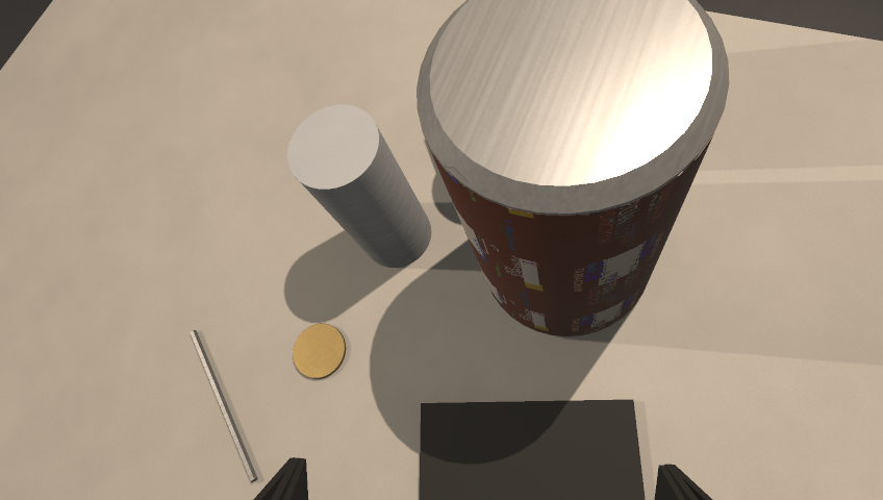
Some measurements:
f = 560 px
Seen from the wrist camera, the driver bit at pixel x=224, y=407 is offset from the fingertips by 10.2 cm to the left.
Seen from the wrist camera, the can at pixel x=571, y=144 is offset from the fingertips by 1.5 cm to the right.
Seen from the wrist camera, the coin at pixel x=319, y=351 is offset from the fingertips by 6.3 cm to the left.
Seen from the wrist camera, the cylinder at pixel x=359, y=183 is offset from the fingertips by 3.7 cm to the left.
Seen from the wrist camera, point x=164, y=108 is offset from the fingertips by 16.5 cm to the left.
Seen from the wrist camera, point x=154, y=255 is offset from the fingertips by 15.2 cm to the left.
